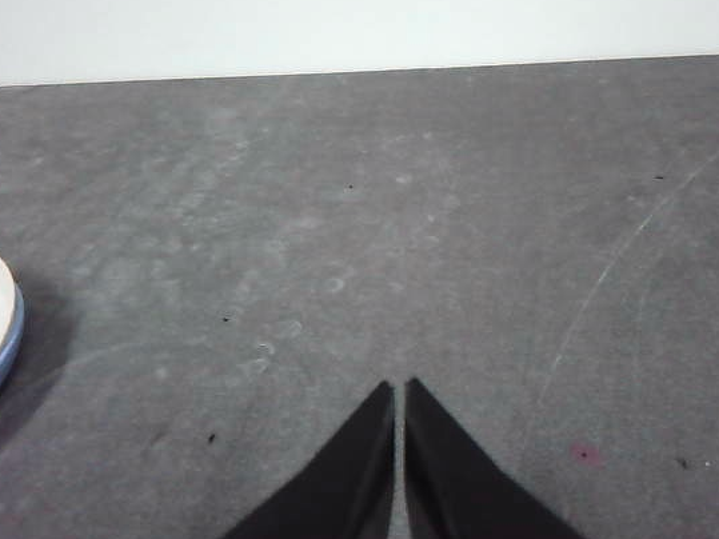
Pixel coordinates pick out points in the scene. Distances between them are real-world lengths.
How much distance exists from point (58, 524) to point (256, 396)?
3.60 inches

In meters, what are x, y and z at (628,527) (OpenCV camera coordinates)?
(0.099, 0.095, 0.219)

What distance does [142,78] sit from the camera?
0.726m

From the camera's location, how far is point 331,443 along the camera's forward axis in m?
0.095

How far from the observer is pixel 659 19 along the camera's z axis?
2.045 feet

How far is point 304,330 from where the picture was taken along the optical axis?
328 millimetres

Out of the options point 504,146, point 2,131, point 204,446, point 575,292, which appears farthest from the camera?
point 2,131

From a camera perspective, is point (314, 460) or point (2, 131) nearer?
point (314, 460)

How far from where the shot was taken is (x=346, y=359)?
306mm

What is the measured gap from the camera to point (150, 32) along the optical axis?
0.693 meters

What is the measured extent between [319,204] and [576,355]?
223mm

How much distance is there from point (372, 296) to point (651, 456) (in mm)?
165

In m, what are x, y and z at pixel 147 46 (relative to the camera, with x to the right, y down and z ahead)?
(-0.242, -0.256, 0.702)

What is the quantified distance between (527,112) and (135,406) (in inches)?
16.70

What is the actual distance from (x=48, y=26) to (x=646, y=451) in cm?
74.4

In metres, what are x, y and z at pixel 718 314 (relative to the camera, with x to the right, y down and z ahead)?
(0.188, 0.024, 0.307)

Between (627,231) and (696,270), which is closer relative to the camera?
(696,270)

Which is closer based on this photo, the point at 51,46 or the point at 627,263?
the point at 627,263

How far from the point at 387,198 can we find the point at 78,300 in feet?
0.701

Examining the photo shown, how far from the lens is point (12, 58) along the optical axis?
28.68 inches

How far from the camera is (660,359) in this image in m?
0.285

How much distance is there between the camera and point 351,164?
0.496 metres

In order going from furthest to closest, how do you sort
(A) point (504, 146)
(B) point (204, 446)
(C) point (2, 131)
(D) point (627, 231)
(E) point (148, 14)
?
(E) point (148, 14), (C) point (2, 131), (A) point (504, 146), (D) point (627, 231), (B) point (204, 446)
